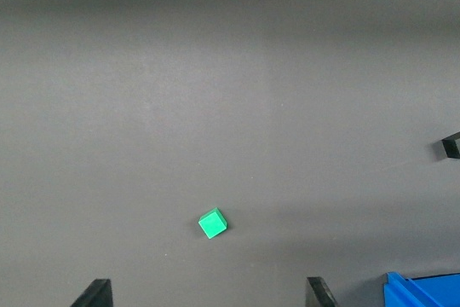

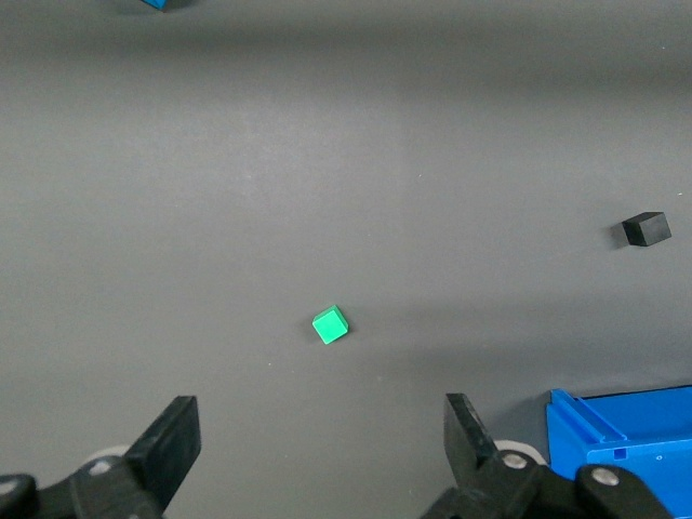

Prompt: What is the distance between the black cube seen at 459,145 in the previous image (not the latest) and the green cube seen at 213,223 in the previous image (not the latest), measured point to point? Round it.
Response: about 43 cm

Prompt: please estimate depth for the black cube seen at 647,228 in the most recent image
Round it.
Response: about 55 cm

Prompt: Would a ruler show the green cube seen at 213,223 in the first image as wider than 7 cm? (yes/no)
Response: no

